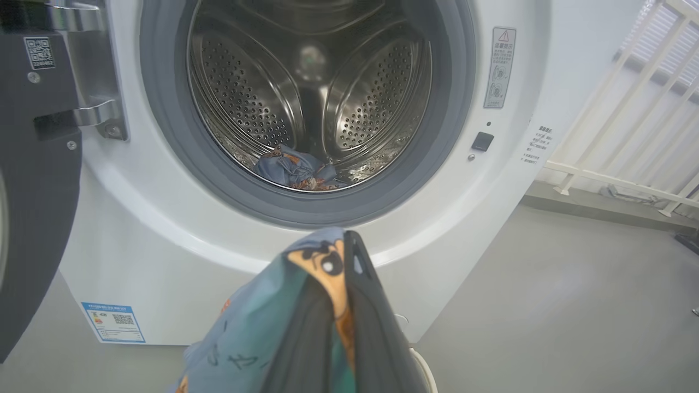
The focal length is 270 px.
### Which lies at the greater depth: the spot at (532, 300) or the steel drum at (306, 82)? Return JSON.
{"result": "spot at (532, 300)"}

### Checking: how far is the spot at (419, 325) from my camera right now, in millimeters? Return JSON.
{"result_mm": 540}

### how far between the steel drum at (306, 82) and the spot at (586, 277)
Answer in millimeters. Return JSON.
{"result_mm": 1248}

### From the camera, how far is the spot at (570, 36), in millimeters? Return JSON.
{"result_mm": 258}

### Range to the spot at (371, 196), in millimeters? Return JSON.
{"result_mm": 374}

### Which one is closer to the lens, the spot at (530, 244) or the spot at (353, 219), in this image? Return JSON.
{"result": "spot at (353, 219)"}

